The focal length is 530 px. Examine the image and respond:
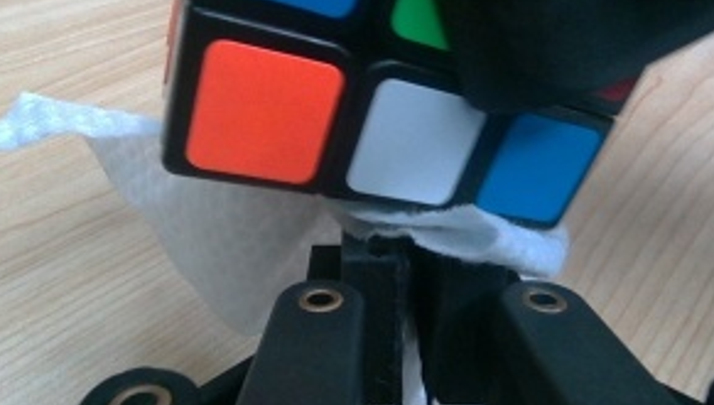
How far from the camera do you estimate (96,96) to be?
193mm

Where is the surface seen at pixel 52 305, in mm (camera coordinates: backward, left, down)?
(-141, 82, 28)

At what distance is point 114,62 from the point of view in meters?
0.207

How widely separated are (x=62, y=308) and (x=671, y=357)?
0.179m

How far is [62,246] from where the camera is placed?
15.3 cm

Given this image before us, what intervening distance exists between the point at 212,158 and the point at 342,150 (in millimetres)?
13

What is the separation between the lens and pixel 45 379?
0.130 metres

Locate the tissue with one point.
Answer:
(199, 229)

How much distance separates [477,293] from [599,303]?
107mm

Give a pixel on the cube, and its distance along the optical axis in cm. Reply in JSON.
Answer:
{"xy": [371, 89], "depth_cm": 5.2}

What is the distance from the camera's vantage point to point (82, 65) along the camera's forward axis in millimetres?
203

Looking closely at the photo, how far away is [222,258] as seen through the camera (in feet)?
0.418

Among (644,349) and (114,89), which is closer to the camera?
(644,349)

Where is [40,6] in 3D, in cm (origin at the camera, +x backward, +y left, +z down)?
(-22.1, 13.4, -8.3)

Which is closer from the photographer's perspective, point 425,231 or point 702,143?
point 425,231

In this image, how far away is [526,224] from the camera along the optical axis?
0.227 ft

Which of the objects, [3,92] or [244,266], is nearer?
[244,266]

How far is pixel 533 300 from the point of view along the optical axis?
82mm
